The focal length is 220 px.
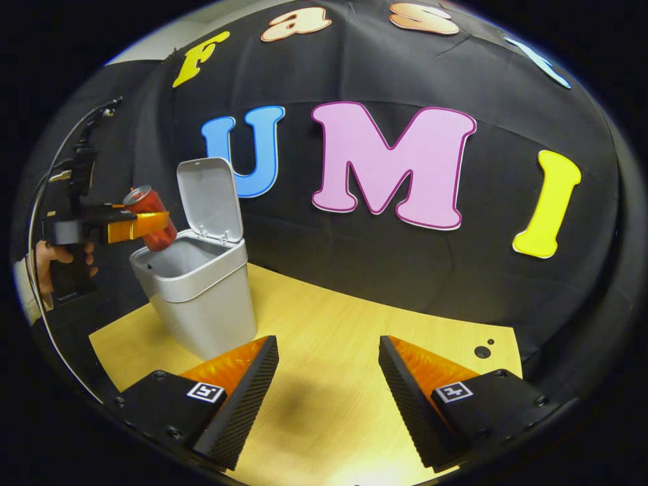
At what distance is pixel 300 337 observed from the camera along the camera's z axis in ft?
1.80

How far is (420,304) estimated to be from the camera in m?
0.61

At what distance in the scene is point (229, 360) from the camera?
10.1cm

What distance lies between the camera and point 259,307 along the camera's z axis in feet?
2.16

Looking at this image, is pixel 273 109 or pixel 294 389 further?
pixel 273 109

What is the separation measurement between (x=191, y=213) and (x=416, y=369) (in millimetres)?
571

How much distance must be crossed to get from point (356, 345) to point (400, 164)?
535mm

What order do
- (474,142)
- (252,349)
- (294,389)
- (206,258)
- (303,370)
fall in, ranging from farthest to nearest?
(206,258) > (303,370) > (294,389) > (474,142) > (252,349)

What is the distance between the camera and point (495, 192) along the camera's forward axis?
365 mm

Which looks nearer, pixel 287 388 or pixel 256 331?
pixel 287 388

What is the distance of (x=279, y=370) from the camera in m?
0.43

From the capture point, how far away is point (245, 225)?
28.98 inches

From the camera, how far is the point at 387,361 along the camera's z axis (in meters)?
0.11

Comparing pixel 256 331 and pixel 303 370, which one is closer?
pixel 303 370

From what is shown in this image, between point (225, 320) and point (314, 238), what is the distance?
0.36 meters

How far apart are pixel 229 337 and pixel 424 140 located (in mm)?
687

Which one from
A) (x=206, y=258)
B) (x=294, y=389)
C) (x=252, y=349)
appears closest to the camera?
(x=252, y=349)

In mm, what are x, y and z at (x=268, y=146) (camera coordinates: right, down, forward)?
(-155, -308, 531)

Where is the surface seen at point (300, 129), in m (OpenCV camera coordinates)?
(-0.060, -0.333, 0.485)

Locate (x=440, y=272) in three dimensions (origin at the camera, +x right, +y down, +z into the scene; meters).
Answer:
(0.323, 0.090, 0.529)

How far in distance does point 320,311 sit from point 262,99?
76.0 centimetres

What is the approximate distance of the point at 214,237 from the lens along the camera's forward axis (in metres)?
0.47

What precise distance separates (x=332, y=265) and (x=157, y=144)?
94.4cm
